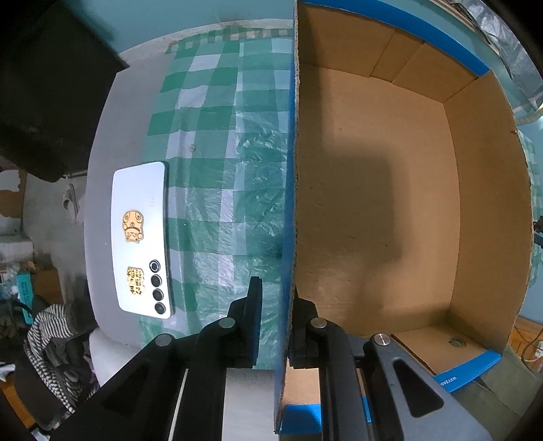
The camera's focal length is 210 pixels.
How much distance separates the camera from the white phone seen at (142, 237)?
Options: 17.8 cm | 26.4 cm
17.8 cm
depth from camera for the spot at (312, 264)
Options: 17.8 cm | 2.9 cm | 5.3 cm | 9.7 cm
17.8 cm
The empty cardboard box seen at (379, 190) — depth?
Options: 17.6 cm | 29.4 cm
17.6 cm
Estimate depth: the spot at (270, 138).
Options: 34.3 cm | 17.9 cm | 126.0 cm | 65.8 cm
17.9 cm
